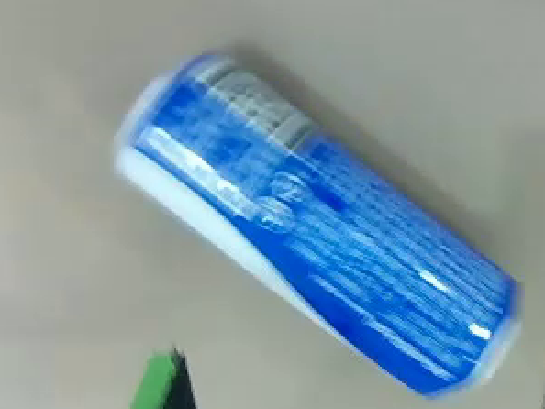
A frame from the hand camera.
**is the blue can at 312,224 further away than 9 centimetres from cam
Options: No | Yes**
Yes

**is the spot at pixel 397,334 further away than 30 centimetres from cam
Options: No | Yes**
No

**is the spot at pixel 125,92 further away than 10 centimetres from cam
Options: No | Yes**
Yes

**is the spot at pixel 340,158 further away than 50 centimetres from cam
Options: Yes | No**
No

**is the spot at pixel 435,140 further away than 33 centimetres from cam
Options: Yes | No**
No

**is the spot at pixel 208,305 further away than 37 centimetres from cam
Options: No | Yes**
No

